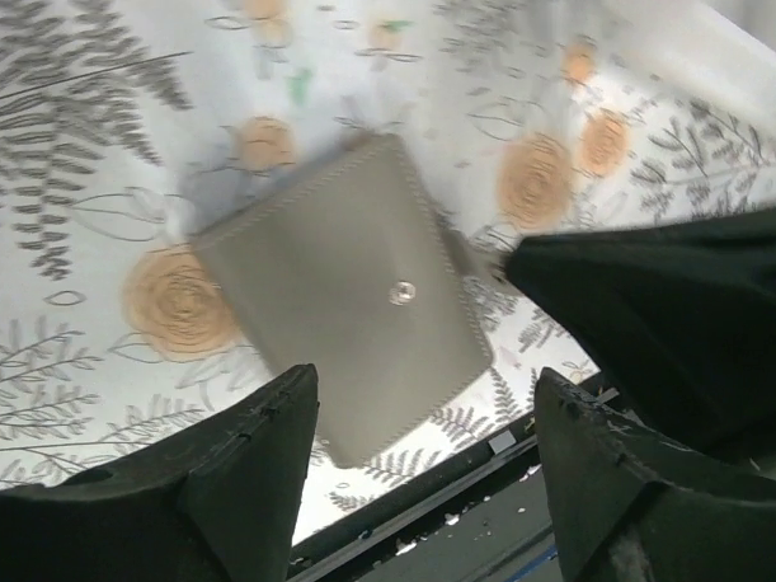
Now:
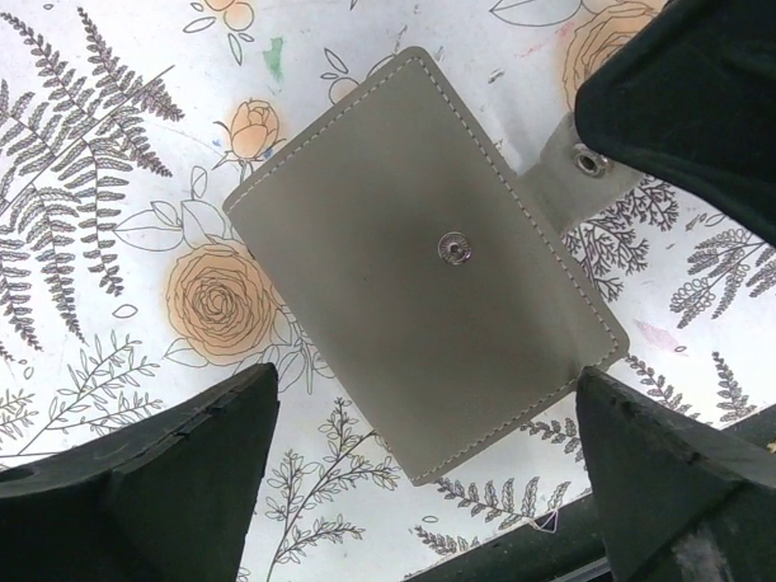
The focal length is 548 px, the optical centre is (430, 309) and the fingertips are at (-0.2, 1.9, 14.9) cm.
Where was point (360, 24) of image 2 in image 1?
[380, 87]
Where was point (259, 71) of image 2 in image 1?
[281, 93]
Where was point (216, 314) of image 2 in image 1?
[184, 312]
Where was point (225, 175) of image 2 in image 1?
[224, 181]
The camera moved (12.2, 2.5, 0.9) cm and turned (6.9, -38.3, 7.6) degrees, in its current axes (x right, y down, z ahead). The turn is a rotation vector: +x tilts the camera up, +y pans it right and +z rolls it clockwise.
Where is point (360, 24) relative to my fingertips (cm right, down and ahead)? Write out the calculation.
Match in image 1: (380, 87)
Lens distortion: small
With the camera's turn undone = (380, 87) rotated by (-6.9, 38.3, -7.6) degrees = (748, 116)
Shift in x = 748 - 360 = 388 px
Pixels from centre = 748 - 430 = 318 px
Depth = (focal length · move right - pixels from centre · move ahead) / shift = (548 · 12.2 - 318 · 0.9) / 388 = (6685.6 - 286.2) / 388 = 6399.4 / 388 = 16.5 cm
Right of the camera = (x - centre x) · depth / focal length = (360 - 430) · 16.5 / 548 = -2.1 cm
Down from the camera = (y - centre y) · depth / focal length = (24 - 309) · 16.5 / 548 = -8.6 cm
Offset = (right, down, depth) - fingertips = (-2.1, -8.6, 16.5) - (-0.2, 1.9, 14.9) = (-1.9, -10.5, 1.6) cm
If I closed now, would that point be between the fingertips? no
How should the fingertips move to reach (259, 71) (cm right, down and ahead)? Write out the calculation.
Match in image 1: (281, 93)
Lens distortion: small
With the camera's turn undone = (281, 93) rotated by (-6.9, 38.3, -7.6) degrees = (637, 158)
Shift in x = 637 - 259 = 378 px
Pixels from centre = 637 - 430 = 207 px
Depth = (focal length · move right - pixels from centre · move ahead) / shift = (548 · 12.2 - 207 · 0.9) / 378 = (6685.6 - 186.3) / 378 = 6499.3 / 378 = 17.2 cm
Right of the camera = (x - centre x) · depth / focal length = (259 - 430) · 17.2 / 548 = -5.4 cm
Down from the camera = (y - centre y) · depth / focal length = (71 - 309) · 17.2 / 548 = -7.5 cm
Offset = (right, down, depth) - fingertips = (-5.4, -7.5, 17.2) - (-0.2, 1.9, 14.9) = (-5.2, -9.4, 2.3) cm
If I closed now, would that point be between the fingertips? no
